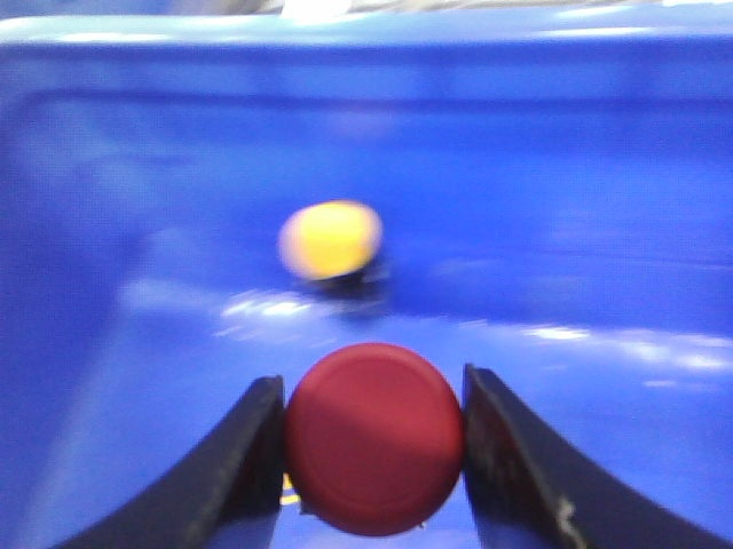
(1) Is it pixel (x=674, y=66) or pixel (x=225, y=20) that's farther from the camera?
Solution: pixel (x=225, y=20)
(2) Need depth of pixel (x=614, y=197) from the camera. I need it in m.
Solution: 0.239
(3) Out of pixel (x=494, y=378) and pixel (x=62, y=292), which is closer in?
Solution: pixel (x=494, y=378)
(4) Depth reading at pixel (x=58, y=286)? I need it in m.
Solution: 0.298
